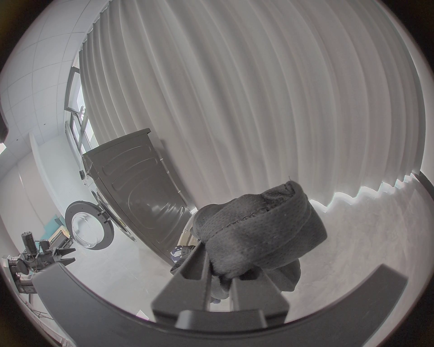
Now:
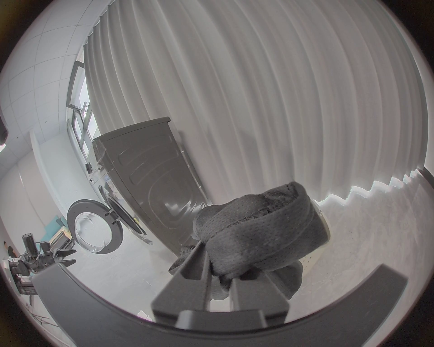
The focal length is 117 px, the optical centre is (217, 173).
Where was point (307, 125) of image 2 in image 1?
[280, 132]
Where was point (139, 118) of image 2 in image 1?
[127, 126]
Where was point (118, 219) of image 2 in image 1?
[109, 219]
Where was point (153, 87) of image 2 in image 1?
[138, 98]
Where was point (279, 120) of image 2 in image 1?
[250, 128]
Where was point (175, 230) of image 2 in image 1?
[153, 229]
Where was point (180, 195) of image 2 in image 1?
[159, 198]
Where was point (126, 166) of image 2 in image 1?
[110, 175]
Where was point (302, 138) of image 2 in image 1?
[275, 145]
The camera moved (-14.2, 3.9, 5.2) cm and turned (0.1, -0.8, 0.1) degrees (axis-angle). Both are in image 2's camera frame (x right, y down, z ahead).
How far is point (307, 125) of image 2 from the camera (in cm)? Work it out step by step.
Match in image 1: (280, 132)
Lens distortion: too large to triangulate
Depth: about 52.8 cm
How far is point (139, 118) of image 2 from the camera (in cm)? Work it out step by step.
Match in image 1: (127, 126)
Lens distortion: too large to triangulate
Depth: about 79.6 cm
